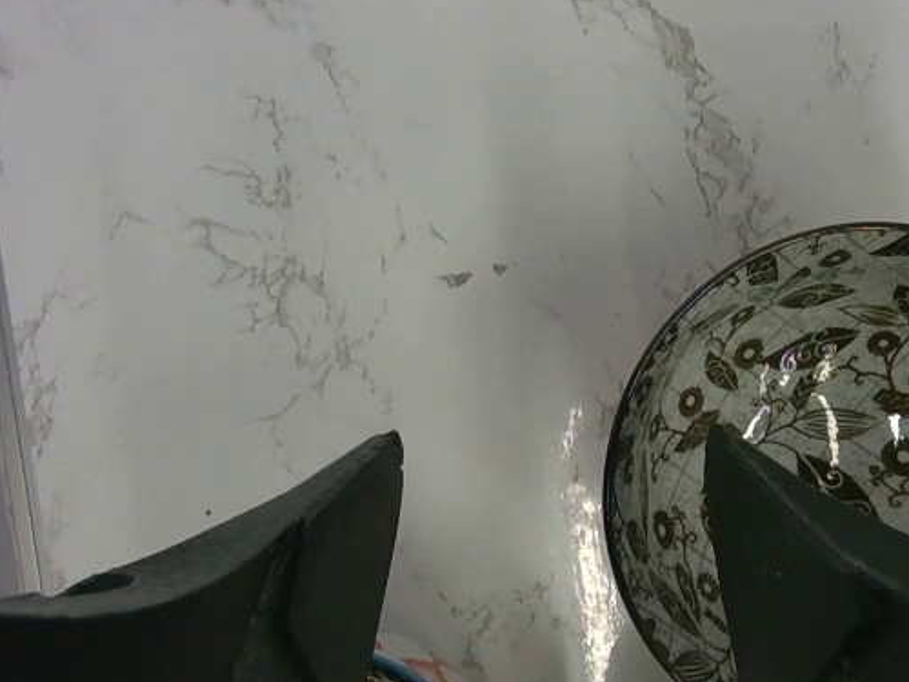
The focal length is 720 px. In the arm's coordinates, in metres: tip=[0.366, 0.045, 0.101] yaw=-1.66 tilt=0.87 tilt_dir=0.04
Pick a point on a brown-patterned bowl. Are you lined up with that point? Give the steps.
Brown-patterned bowl: pixel (899, 364)
Where the gripper would land if lowered vertically: (595, 410)
Error right in the image ≈ 0.086 m
Error up in the image ≈ 0.016 m
Image right, in the arm's axes = (cos(yaw), sin(yaw)) = (cos(-1.66), sin(-1.66)) = (-0.089, -0.996)
Image up, in the arm's axes = (-sin(yaw), cos(yaw)) = (0.996, -0.089)
Move = error right × image right + error up × image up = 0.086 × (-0.089, -0.996) + 0.016 × (0.996, -0.089) = (0.008, -0.087) m
Target = tip + move = (0.366, 0.045) + (0.008, -0.087) = (0.374, -0.042) m
Length of the move = √(0.008² + (-0.087)²) = 0.087 m
Lined up (within 0.02 m)? 0.087 ≥ 0.02, so no
